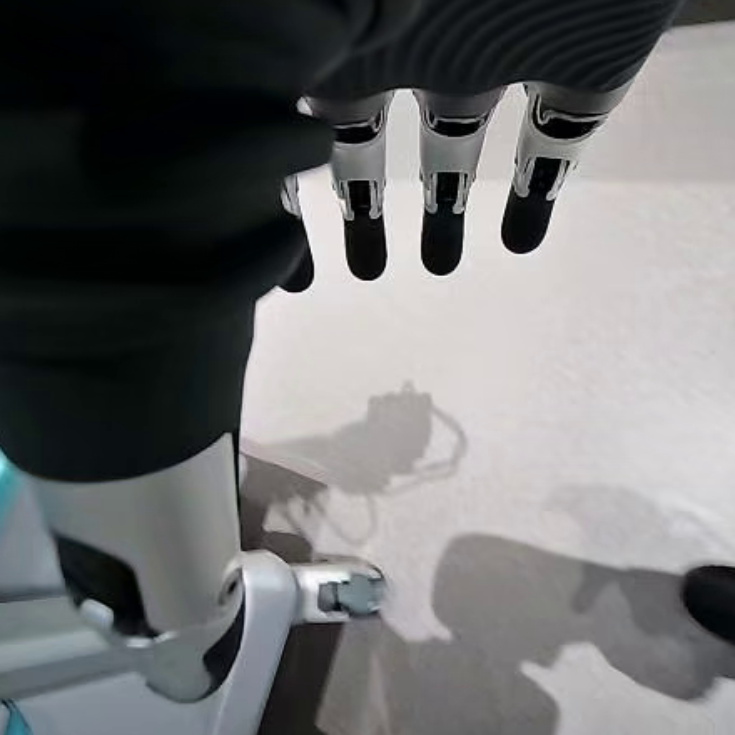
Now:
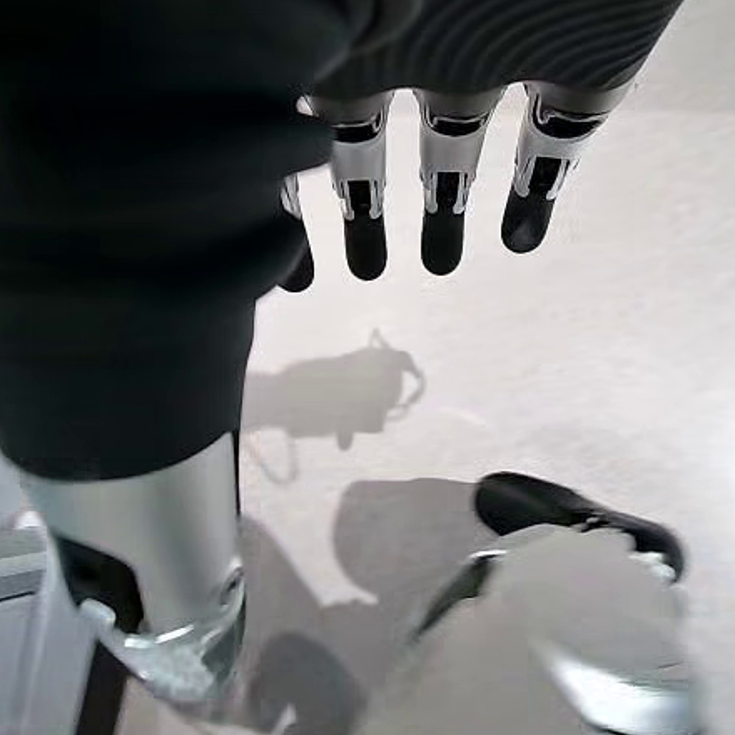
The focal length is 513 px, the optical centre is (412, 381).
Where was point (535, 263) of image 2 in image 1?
[726, 325]
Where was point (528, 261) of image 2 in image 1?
[718, 322]
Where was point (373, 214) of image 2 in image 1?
on the gripper
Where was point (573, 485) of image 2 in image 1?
out of view
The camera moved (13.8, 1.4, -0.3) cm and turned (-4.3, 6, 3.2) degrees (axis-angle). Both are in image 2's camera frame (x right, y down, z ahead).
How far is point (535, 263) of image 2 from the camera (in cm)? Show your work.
Same point in image 1: (726, 325)
Lens distortion: small
Corrected for the turn = (726, 325) rotated by (4.3, -6, -3.2) degrees = (655, 275)
Disparity in x = 655 − 535 = 120 px
Pixels from centre = 655 − 412 = 243 px
Depth = (focal length × move right − pixels from centre × move ahead) / disparity = (513 × 13.8 − 243 × (-0.3)) / 120 = (7079.4 − (-72.9)) / 120 = 7152.3 / 120 = 59.6 cm
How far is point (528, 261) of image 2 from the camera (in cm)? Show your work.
Same point in image 1: (718, 322)
Lens distortion: small
Corrected for the turn = (718, 322) rotated by (4.3, -6, -3.2) degrees = (648, 272)
Disparity in x = 648 − 528 = 120 px
Pixels from centre = 648 − 412 = 236 px
Depth = (focal length × move right − pixels from centre × move ahead) / disparity = (513 × 13.8 − 236 × (-0.3)) / 120 = (7079.4 − (-70.8)) / 120 = 7150.2 / 120 = 59.6 cm
